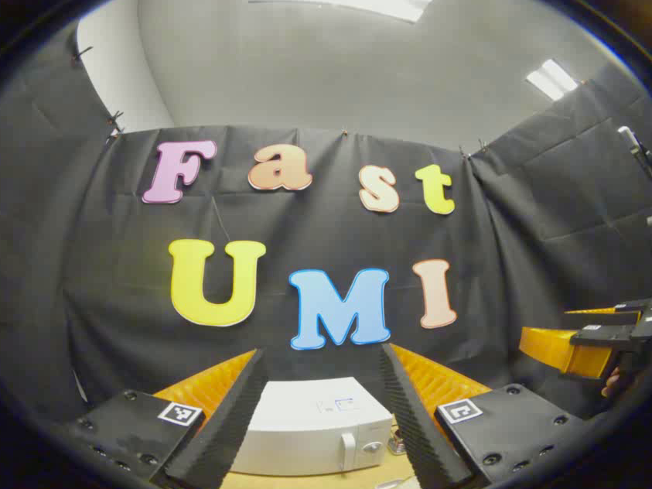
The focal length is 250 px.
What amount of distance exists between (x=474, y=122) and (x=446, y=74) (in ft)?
2.711

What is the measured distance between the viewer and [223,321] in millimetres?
716

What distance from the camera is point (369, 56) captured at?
5.096 ft

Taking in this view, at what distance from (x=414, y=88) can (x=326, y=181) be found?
1889 mm

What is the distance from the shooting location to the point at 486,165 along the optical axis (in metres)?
1.111

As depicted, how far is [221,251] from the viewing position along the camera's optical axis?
811 mm

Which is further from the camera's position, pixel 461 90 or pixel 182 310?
pixel 461 90

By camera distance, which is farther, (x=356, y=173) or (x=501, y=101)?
(x=501, y=101)

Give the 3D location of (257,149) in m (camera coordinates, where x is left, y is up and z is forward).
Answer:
(0.301, 0.476, 0.995)

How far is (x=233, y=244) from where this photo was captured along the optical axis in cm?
82.4

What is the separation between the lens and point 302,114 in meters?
2.277

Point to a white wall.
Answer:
[114,71]

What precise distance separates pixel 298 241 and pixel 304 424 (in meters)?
0.677

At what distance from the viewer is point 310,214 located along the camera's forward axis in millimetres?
945

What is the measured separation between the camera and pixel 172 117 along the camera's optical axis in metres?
2.057

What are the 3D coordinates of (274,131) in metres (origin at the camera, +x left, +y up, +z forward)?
(0.247, 0.616, 1.054)

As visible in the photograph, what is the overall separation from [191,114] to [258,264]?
2.470m

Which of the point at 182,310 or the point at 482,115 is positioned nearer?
the point at 182,310
